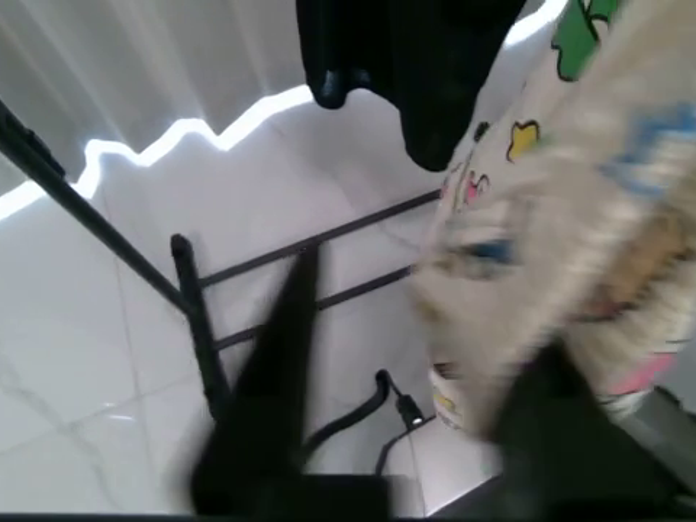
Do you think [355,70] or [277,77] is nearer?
[355,70]

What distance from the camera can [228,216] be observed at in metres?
1.026

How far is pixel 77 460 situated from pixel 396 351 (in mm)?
593

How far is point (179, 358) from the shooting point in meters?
0.890

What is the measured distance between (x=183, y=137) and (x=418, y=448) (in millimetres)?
868

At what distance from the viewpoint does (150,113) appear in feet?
3.372

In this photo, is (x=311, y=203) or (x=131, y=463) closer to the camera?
(x=131, y=463)

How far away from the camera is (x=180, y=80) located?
3.122ft

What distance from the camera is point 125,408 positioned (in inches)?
33.55

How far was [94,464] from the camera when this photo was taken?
0.811 m

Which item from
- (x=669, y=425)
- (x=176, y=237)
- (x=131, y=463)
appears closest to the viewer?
(x=669, y=425)

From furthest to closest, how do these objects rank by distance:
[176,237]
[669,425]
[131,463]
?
[176,237] → [131,463] → [669,425]

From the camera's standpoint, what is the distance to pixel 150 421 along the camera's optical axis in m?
0.842

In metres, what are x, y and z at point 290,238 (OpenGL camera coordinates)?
(-0.123, 0.047, -0.998)

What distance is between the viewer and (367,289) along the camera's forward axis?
3.073 ft

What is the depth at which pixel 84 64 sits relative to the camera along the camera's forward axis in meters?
0.890

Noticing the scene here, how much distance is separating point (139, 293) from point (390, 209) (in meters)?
0.544

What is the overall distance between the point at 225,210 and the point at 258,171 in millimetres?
119

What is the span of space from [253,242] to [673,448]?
30.71 inches

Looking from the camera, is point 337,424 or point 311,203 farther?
point 311,203

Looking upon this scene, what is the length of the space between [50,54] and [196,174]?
34.7 centimetres

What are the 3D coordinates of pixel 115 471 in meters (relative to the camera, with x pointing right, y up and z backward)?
(-0.402, -0.364, -0.805)

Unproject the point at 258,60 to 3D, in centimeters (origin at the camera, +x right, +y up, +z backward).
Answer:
(-19.1, 42.6, -99.8)
